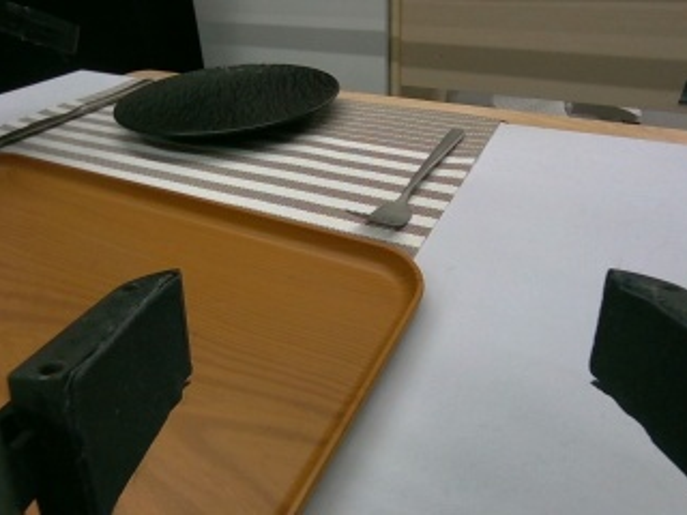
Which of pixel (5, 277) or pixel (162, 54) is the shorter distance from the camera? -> pixel (5, 277)
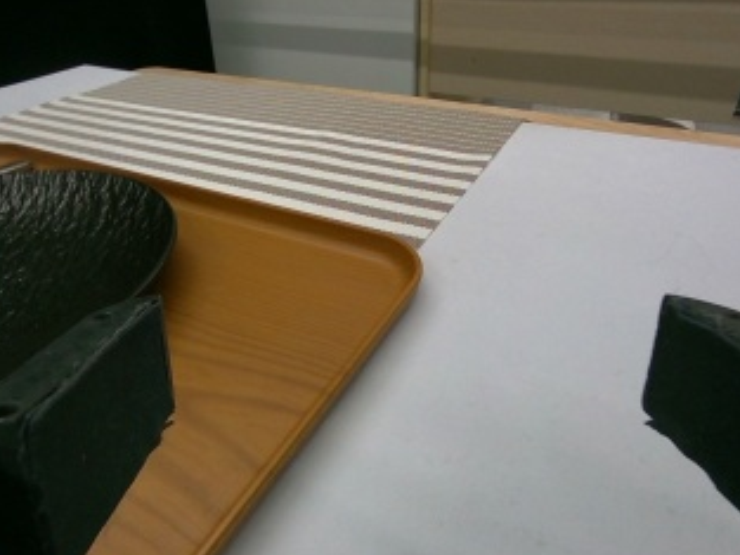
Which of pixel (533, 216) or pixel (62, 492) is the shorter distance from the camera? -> pixel (62, 492)
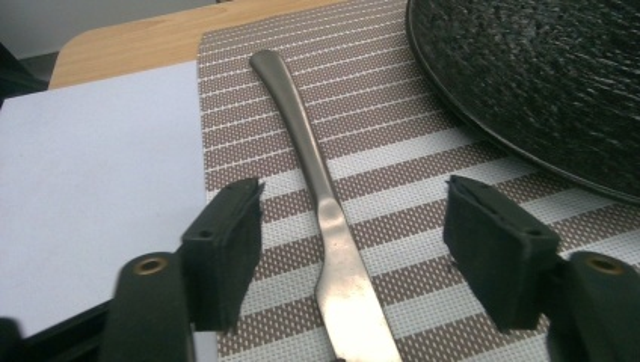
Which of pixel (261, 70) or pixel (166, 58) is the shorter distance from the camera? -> pixel (261, 70)
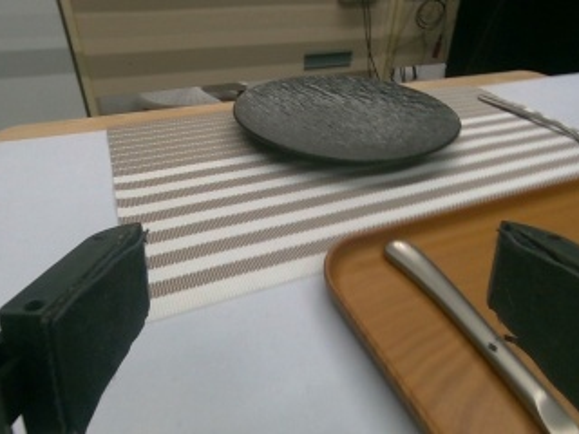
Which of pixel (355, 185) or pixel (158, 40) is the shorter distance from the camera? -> pixel (355, 185)
